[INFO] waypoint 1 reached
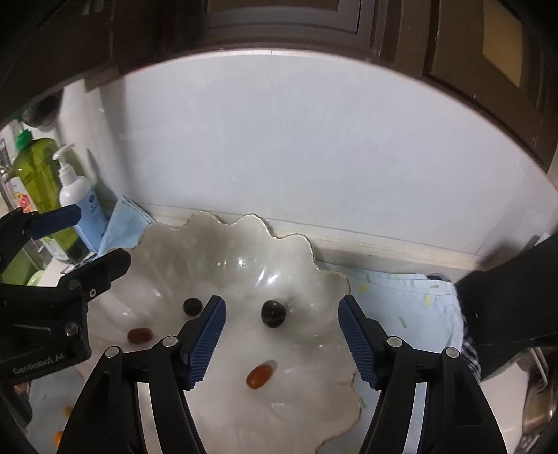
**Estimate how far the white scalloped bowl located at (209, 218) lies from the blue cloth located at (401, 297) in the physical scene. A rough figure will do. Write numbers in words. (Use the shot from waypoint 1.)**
Ten inches.

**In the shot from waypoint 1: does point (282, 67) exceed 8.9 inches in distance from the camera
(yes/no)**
No.

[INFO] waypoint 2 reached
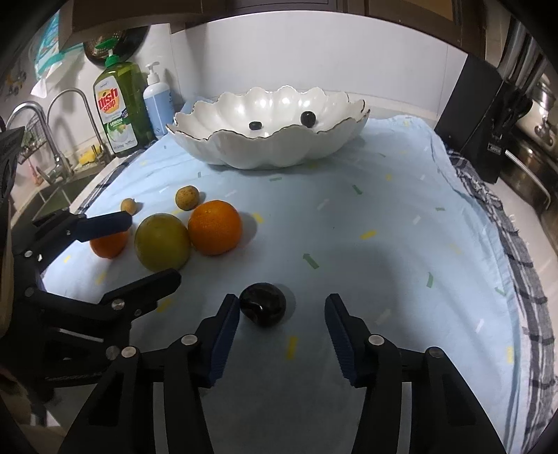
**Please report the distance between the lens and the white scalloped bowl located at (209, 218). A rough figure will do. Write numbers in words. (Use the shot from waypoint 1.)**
Ten inches.

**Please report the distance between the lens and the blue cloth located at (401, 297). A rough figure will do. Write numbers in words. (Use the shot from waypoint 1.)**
Ten inches.

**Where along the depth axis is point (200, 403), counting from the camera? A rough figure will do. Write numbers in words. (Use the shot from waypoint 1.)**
Six inches.

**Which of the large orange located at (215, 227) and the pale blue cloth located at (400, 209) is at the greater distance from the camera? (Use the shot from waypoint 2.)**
The pale blue cloth.

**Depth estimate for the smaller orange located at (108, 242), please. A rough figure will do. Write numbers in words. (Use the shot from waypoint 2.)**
Six inches.

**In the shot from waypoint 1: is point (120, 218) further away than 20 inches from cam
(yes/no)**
No.

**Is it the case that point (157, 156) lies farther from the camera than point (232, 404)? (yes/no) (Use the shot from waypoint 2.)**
Yes.

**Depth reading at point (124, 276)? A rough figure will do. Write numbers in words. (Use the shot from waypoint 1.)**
Eight inches.

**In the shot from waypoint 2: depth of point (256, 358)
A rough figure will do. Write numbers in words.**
Five inches.

